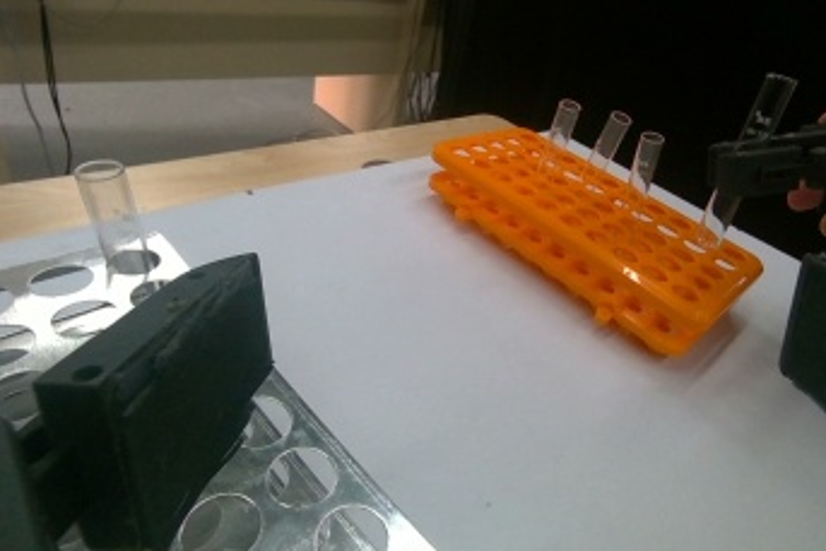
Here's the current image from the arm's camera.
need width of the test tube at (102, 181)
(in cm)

1.5

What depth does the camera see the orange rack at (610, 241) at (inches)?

14.0

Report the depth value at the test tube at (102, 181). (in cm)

17.8

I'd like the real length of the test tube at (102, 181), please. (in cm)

4.3

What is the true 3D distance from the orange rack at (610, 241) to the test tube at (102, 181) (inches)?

11.2

